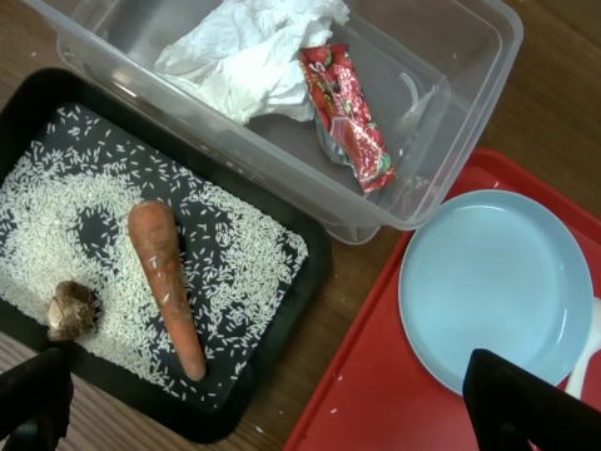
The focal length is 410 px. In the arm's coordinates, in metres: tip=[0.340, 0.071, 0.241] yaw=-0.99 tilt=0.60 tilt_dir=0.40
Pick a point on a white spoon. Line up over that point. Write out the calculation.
White spoon: at (600, 333)
Spot straight below the gripper: (232, 306)
Gap right in the picture ≈ 0.339 m
Gap up in the picture ≈ -0.025 m
Picture right, in the arm's axes = (cos(yaw), sin(yaw)) = (cos(-0.99), sin(-0.99)) = (0.549, -0.836)
Picture up, in the arm's axes = (-sin(yaw), cos(yaw)) = (0.836, 0.549)
Move = gap right * picture right + gap up * picture up = 0.339 * (0.549, -0.836) + (-0.025) * (0.836, 0.549) = (0.165, -0.297) m
Target = tip + move = (0.340, 0.071) + (0.165, -0.297) = (0.505, -0.226) m
Length of the move = sqrt(0.165^2 + (-0.297)^2) = 0.340 m
Lined up before the move (within 0.02 m)? 0.340 >= 0.02, so no
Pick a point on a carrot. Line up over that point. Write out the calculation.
Carrot: at (152, 224)
Spot straight below the gripper: (232, 306)
Gap right in the picture ≈ -0.063 m
Gap up in the picture ≈ 0.063 m
Picture right, in the arm's axes = (cos(yaw), sin(yaw)) = (cos(-0.99), sin(-0.99)) = (0.549, -0.836)
Picture up, in the arm's axes = (-sin(yaw), cos(yaw)) = (0.836, 0.549)
Move = gap right * picture right + gap up * picture up = -0.063 * (0.549, -0.836) + 0.063 * (0.836, 0.549) = (0.018, 0.087) m
Target = tip + move = (0.340, 0.071) + (0.018, 0.087) = (0.358, 0.158) m
Length of the move = sqrt(0.018^2 + 0.087^2) = 0.089 m
Lined up before the move (within 0.02 m)? 0.089 >= 0.02, so no
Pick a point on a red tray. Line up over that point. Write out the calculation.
Red tray: at (380, 407)
Spot straight below the gripper: (232, 306)
Gap right in the picture ≈ 0.127 m
Gap up in the picture ≈ -0.086 m
Picture right, in the arm's axes = (cos(yaw), sin(yaw)) = (cos(-0.99), sin(-0.99)) = (0.549, -0.836)
Picture up, in the arm's axes = (-sin(yaw), cos(yaw)) = (0.836, 0.549)
Move = gap right * picture right + gap up * picture up = 0.127 * (0.549, -0.836) + (-0.086) * (0.836, 0.549) = (-0.002, -0.153) m
Target = tip + move = (0.340, 0.071) + (-0.002, -0.153) = (0.338, -0.082) m
Length of the move = sqrt((-0.002)^2 + (-0.153)^2) = 0.153 m
Lined up before the move (within 0.02 m)? 0.153 >= 0.02, so no
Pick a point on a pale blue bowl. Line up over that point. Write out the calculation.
Pale blue bowl: at (497, 287)
Spot straight below the gripper: (232, 306)
Gap right in the picture ≈ 0.241 m
Gap up in the picture ≈ 0.018 m
Picture right, in the arm's axes = (cos(yaw), sin(yaw)) = (cos(-0.99), sin(-0.99)) = (0.549, -0.836)
Picture up, in the arm's axes = (-sin(yaw), cos(yaw)) = (0.836, 0.549)
Move = gap right * picture right + gap up * picture up = 0.241 * (0.549, -0.836) + 0.018 * (0.836, 0.549) = (0.147, -0.192) m
Target = tip + move = (0.340, 0.071) + (0.147, -0.192) = (0.487, -0.121) m
Length of the move = sqrt(0.147^2 + (-0.192)^2) = 0.242 m
Lined up before the move (within 0.02 m)? 0.242 >= 0.02, so no
